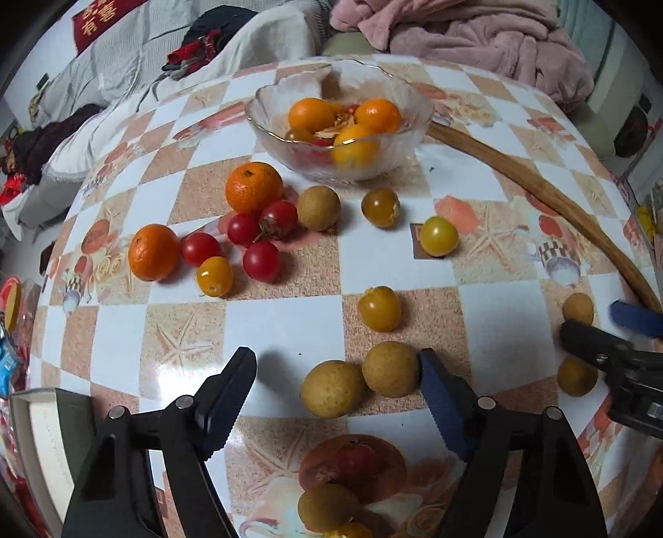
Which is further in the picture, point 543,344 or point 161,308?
point 161,308

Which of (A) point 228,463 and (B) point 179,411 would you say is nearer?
(B) point 179,411

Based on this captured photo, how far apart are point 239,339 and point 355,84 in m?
0.223

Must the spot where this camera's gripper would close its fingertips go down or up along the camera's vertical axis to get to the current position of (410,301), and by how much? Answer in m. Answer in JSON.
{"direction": "up", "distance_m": 0.025}

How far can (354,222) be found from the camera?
15.3 cm

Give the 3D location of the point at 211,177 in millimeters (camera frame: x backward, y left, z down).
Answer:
(-180, 101, -86)

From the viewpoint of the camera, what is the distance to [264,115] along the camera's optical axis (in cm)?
15.5

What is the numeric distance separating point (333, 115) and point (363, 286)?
0.436ft

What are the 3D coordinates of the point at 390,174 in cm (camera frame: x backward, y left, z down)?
(-16.7, -4.0, -7.7)

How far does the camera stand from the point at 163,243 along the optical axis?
0.425ft

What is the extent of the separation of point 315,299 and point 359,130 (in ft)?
0.349

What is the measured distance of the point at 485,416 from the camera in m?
0.063

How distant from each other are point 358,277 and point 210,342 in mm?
91

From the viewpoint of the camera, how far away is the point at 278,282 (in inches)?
5.53

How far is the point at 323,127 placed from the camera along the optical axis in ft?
0.540

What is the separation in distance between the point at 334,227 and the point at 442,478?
0.156 m

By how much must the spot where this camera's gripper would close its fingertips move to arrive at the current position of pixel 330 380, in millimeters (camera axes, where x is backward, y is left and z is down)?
(32, 1, 5)

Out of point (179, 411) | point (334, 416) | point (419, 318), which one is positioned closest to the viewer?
point (179, 411)

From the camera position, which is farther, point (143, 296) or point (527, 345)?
point (143, 296)

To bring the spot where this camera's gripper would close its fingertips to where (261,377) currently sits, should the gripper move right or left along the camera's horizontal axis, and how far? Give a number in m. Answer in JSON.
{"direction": "left", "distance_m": 0.037}

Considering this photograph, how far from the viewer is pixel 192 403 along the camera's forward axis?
6.9 cm

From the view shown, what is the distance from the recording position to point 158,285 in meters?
0.146

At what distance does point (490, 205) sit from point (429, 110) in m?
0.080

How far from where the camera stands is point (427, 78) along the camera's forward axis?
227 millimetres

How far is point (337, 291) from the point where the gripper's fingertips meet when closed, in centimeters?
3.0

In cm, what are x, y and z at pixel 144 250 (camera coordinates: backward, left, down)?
(-12.3, 11.4, -1.9)

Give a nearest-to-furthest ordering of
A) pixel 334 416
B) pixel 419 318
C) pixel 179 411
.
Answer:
pixel 179 411, pixel 334 416, pixel 419 318
